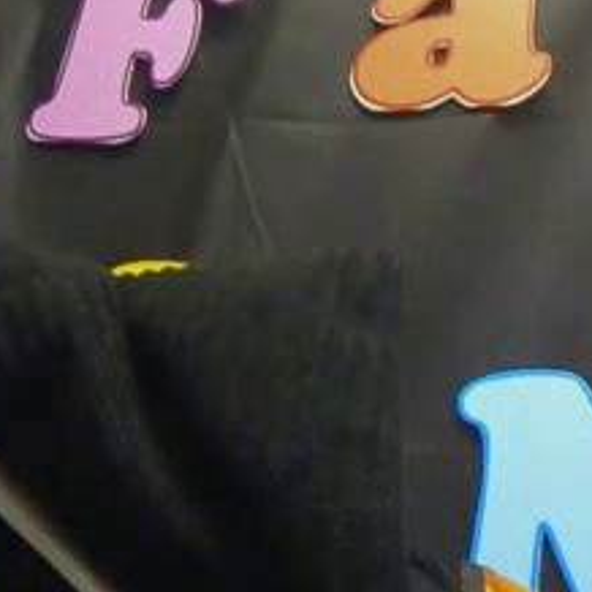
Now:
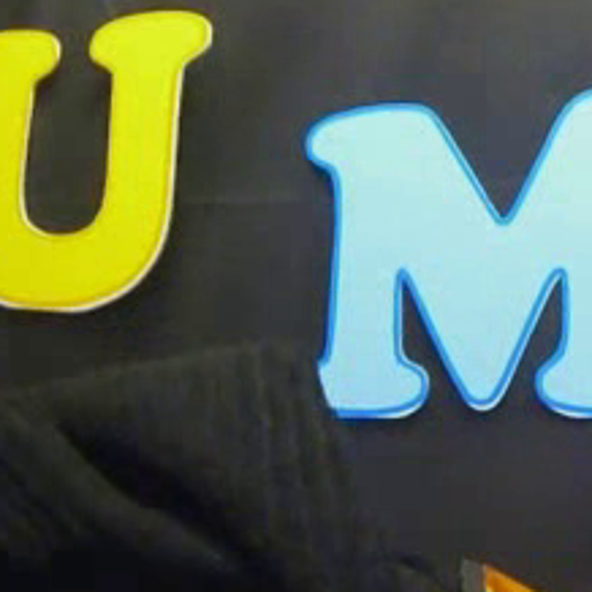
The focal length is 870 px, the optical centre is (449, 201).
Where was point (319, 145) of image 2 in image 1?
[470, 403]
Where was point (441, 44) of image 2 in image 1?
[591, 312]
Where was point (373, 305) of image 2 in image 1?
[514, 552]
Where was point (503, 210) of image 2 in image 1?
out of view
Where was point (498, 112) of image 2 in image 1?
out of view
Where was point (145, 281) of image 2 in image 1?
hidden
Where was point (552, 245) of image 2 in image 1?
out of view
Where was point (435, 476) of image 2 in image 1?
out of view
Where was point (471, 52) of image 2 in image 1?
out of view
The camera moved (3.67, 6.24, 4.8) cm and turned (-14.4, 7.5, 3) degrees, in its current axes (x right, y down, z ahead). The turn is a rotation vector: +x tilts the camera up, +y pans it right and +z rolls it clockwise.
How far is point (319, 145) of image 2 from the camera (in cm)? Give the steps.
In image 1: (470, 403)
Lens distortion: too large to triangulate
Estimated depth ≈ 72.5 cm
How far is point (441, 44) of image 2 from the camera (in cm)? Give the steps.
In image 1: (591, 312)
Lens distortion: too large to triangulate
Estimated depth ≈ 74.7 cm
